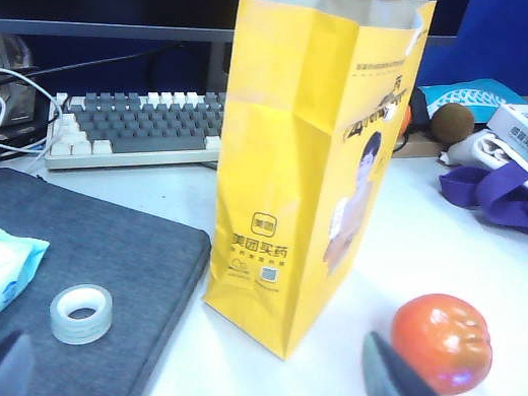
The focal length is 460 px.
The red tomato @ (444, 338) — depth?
approximately 35.0 centimeters

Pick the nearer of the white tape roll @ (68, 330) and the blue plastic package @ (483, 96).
the white tape roll

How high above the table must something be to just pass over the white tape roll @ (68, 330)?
approximately 4.2 centimeters

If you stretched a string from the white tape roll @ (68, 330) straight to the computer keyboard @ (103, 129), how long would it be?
approximately 30.7 centimeters

